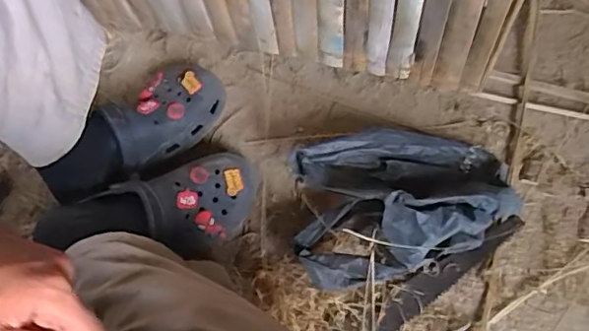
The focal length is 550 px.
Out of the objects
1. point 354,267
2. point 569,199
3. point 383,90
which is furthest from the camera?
point 383,90

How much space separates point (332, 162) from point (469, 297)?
8.62 inches

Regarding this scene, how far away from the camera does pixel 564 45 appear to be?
750 millimetres

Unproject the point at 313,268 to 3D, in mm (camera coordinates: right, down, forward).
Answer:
(21, 114, 610)

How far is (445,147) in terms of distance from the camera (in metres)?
0.662

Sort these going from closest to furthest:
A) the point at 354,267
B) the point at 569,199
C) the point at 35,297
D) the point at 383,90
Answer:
the point at 35,297 < the point at 354,267 < the point at 569,199 < the point at 383,90

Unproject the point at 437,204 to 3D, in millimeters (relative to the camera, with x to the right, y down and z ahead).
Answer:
(153, 42, 592)

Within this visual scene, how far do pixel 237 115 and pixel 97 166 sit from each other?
189 mm

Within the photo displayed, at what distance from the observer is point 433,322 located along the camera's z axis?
0.628 m

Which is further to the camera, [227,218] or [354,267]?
[227,218]

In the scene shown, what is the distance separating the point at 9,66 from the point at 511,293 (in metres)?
0.588

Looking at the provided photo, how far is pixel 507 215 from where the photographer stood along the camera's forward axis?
634 mm

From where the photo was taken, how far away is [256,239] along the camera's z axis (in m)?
0.692

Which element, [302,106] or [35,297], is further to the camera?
[302,106]

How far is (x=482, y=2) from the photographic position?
1.756ft

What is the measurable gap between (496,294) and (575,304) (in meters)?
0.085

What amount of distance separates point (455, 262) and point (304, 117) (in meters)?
0.261

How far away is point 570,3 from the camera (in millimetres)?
774

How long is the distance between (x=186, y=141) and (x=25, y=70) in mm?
204

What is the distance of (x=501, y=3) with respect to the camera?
1.763 feet

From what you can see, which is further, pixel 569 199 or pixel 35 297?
pixel 569 199

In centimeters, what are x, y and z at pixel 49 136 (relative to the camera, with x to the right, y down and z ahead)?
(-26.9, -3.2, 60.8)

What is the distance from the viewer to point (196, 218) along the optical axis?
65.4 centimetres
